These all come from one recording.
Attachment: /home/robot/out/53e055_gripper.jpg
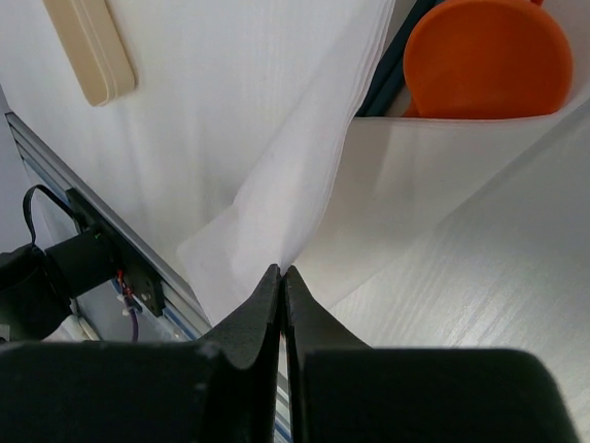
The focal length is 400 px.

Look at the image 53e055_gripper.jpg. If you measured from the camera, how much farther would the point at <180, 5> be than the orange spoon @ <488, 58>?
9.9 centimeters
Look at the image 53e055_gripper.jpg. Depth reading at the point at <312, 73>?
16.5 centimeters
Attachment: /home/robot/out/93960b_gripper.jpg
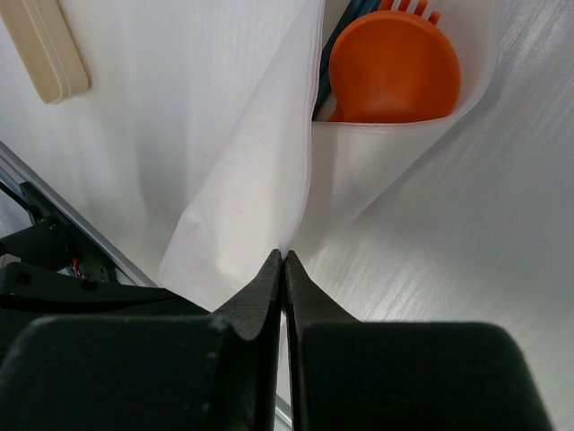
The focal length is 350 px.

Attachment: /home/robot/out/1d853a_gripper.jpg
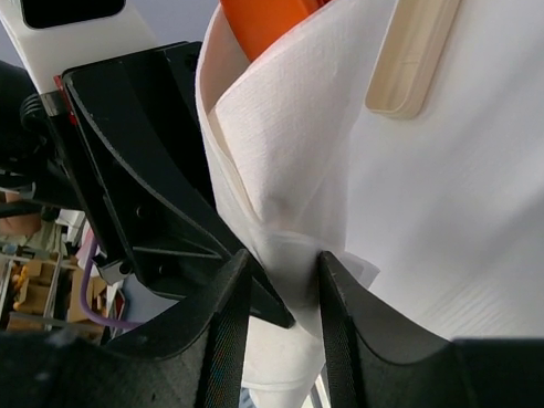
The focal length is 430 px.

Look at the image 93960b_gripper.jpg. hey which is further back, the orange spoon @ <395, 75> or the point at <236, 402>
the orange spoon @ <395, 75>
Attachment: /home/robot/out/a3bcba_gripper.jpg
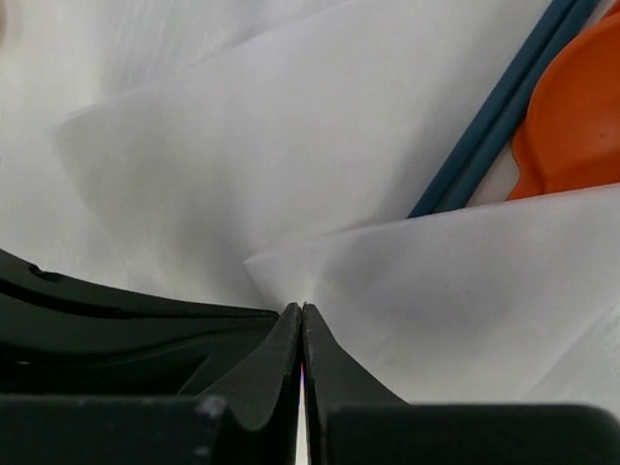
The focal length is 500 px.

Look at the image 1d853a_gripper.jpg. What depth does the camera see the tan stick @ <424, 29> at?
31.5 centimeters
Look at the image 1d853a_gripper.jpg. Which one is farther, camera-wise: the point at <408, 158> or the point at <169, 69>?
the point at <408, 158>
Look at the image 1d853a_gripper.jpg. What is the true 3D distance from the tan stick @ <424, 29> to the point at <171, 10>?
44.6 centimeters
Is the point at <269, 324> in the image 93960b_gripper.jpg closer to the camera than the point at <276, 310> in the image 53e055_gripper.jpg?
yes
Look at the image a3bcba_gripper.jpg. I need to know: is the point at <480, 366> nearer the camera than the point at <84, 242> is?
yes
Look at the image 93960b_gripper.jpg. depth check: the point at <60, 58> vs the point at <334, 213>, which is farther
the point at <60, 58>
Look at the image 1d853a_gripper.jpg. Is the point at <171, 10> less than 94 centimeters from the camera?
yes
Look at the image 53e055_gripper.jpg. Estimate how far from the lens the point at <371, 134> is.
15.2 centimeters
